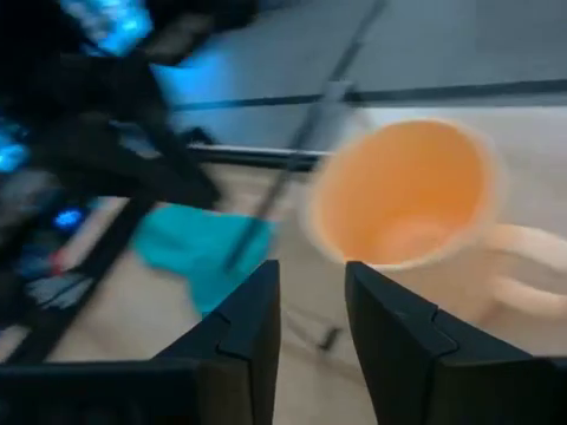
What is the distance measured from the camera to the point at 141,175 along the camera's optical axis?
176 mm

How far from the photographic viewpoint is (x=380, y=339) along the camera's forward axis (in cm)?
8.2

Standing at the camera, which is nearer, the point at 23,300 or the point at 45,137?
the point at 45,137

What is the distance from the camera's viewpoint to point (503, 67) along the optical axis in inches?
66.03

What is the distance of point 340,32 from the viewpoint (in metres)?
2.57

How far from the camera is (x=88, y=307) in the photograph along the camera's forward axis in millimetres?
636

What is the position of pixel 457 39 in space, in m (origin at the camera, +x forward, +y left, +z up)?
(1.946, -0.888, 0.883)

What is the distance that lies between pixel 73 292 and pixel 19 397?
0.69 meters

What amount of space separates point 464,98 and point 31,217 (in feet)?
6.02

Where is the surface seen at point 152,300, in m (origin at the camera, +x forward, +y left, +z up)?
(0.570, 0.193, -0.130)

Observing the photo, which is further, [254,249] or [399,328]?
[254,249]

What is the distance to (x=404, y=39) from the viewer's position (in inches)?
85.47

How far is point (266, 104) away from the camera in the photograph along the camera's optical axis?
2.46 metres

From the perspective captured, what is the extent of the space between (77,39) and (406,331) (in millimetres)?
189

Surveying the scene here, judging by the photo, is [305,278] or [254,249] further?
[254,249]

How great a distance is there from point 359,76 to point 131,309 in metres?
1.94

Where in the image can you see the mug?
(411, 207)

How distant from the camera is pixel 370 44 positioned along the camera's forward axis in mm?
2309
